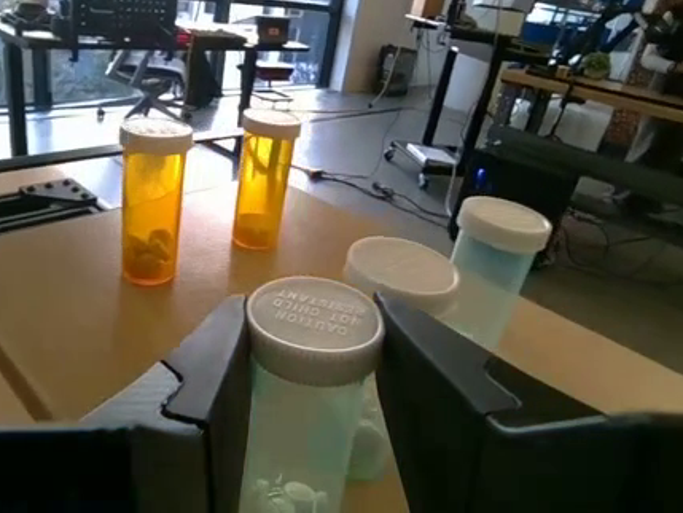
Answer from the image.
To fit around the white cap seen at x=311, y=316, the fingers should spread 24 mm.
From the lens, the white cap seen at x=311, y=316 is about 95 mm away.
